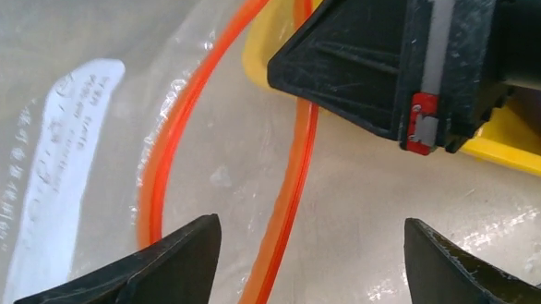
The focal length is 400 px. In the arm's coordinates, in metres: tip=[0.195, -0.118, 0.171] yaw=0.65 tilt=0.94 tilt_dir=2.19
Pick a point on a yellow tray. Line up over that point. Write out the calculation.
Yellow tray: at (500, 151)
Spot straight below the gripper: (311, 211)
Offset right in the picture ~ 0.124 m
Offset up in the picture ~ 0.041 m
Picture right, in the arm's axes = (cos(yaw), sin(yaw)) = (cos(0.65), sin(0.65)) = (0.796, 0.605)
Picture up, in the arm's axes = (-sin(yaw), cos(yaw)) = (-0.605, 0.796)
Move = offset right * picture right + offset up * picture up = 0.124 * (0.796, 0.605) + 0.041 * (-0.605, 0.796) = (0.074, 0.108) m
New position = tip + move = (0.195, -0.118) + (0.074, 0.108) = (0.269, -0.010) m
Length of the move = sqrt(0.074**2 + 0.108**2) = 0.131 m
Already lined up (within 0.02 m)? 0.131 >= 0.02, so no
